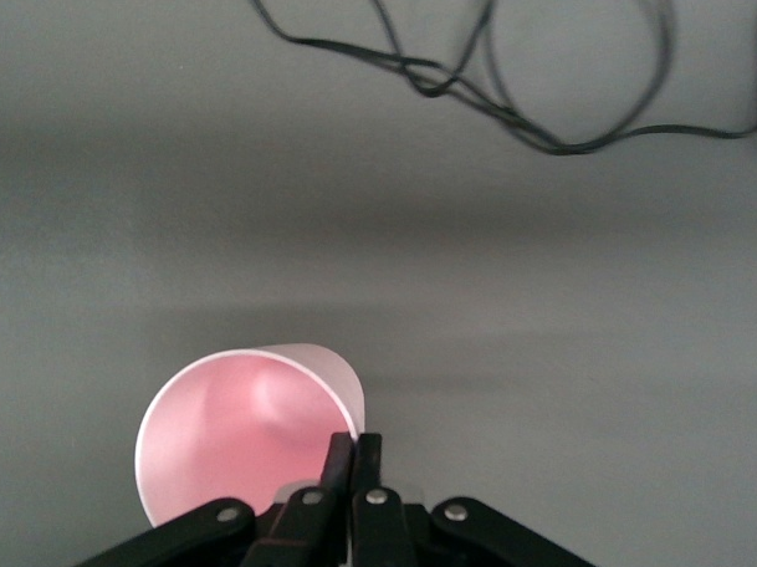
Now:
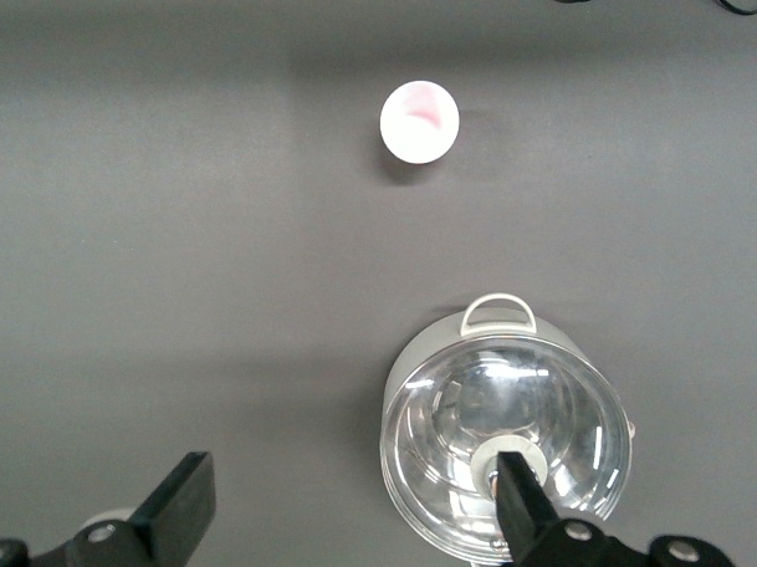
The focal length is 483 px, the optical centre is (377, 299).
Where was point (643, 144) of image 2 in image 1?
[671, 363]
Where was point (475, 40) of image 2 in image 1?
[418, 204]
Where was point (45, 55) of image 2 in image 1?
out of view
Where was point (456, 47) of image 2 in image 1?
[389, 215]
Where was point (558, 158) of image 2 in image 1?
[545, 380]
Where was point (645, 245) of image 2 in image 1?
[676, 508]
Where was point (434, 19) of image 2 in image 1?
[355, 171]
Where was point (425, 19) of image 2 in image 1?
[342, 171]
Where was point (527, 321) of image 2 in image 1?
out of view
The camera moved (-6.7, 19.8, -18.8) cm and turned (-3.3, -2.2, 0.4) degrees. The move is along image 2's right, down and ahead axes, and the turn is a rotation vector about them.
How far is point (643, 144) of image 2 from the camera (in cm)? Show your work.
Same point in image 1: (671, 363)
Lens distortion: small
Without the rotation = (671, 363) rotated by (3.3, 2.2, -0.4) degrees = (696, 334)
Disparity in y = 334 − 144 = 190 px
Pixels from centre = 334 − 299 = 35 px
Depth = (focal length × move down − pixels from centre × move ahead) / disparity = (483 × 19.8 − 35 × (-18.8)) / 190 = (9563.4 − (-658)) / 190 = 10221.4 / 190 = 53.8 cm
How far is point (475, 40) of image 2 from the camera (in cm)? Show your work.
Same point in image 1: (418, 204)
Lens distortion: small
Without the rotation = (418, 204) rotated by (3.3, 2.2, -0.4) degrees = (437, 174)
Disparity in y = 174 − 40 = 134 px
Pixels from centre = 174 − 299 = -125 px
Depth = (focal length × move down − pixels from centre × move ahead) / disparity = (483 × 19.8 − (-125) × (-18.8)) / 134 = (9563.4 − 2350) / 134 = 7213.4 / 134 = 53.8 cm
